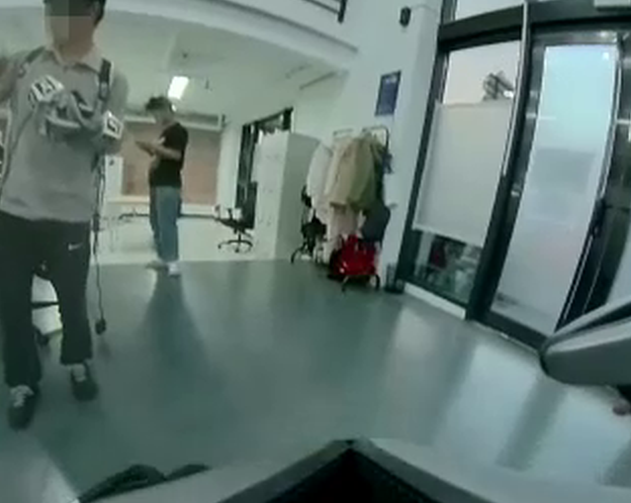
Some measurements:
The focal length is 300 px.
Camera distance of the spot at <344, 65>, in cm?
About 308.7 cm.
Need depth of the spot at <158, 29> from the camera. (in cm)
About 245.5 cm.
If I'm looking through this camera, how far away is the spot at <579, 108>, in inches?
About 59.6 in.
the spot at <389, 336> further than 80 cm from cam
Yes.
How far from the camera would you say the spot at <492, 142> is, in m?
About 2.116 m.
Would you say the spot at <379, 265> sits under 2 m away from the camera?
No.
